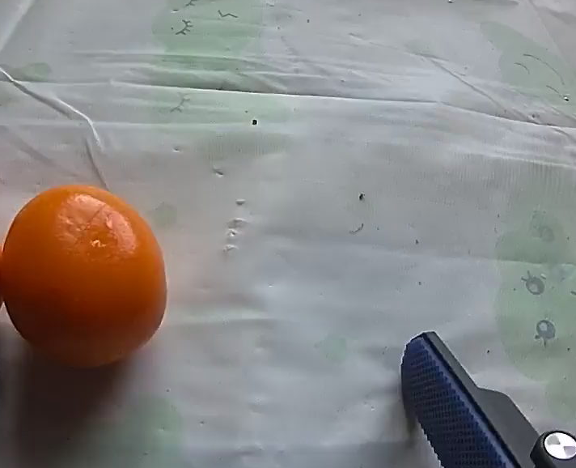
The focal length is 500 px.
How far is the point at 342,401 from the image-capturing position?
0.115m

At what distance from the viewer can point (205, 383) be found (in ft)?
0.369

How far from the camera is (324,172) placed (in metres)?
0.151

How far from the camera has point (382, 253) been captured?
13.9cm

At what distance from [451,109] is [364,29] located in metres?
0.054

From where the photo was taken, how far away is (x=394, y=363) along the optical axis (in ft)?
0.400

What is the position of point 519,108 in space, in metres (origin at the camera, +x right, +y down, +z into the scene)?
(0.097, -0.048, 0.184)

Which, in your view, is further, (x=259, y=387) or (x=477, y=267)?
(x=477, y=267)

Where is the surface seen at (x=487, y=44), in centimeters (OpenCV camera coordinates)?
(9.6, -8.4, 20.7)

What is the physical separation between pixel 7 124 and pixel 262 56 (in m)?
0.097

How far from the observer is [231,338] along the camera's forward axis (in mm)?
119

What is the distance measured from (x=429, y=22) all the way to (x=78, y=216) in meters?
0.184

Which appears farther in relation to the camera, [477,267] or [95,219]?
[477,267]

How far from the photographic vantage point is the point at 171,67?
171 millimetres

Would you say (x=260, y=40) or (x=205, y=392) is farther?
(x=260, y=40)

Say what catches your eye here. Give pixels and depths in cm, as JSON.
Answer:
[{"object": "desk", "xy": [366, 72], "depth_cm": 18.2}]

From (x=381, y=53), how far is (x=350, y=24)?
2.2 centimetres

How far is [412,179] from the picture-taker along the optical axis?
15.5cm
